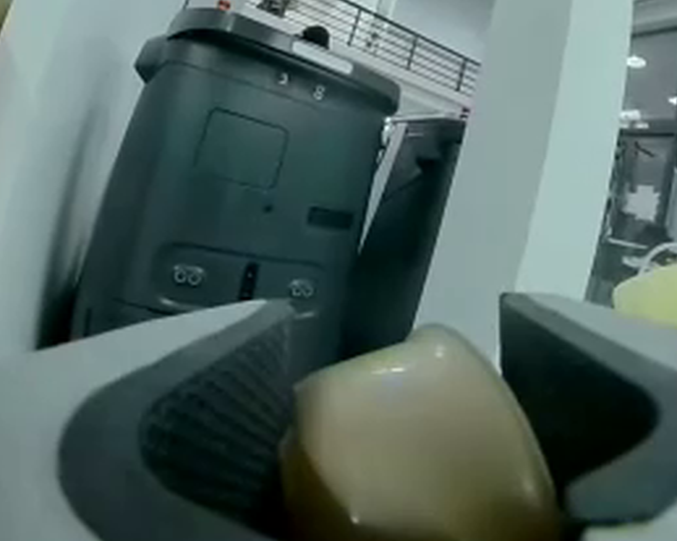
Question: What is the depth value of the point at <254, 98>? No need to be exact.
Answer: 0.68m

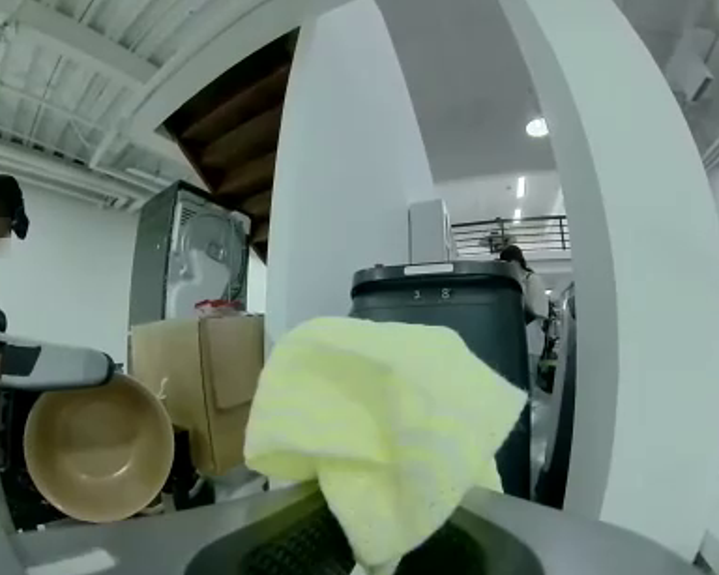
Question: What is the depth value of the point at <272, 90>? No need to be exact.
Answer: 1.65m

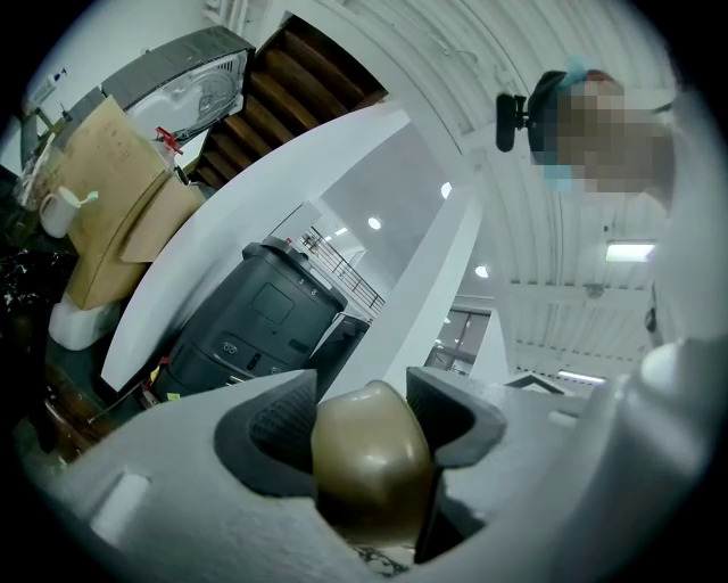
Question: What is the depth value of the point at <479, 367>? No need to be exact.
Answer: 4.36m

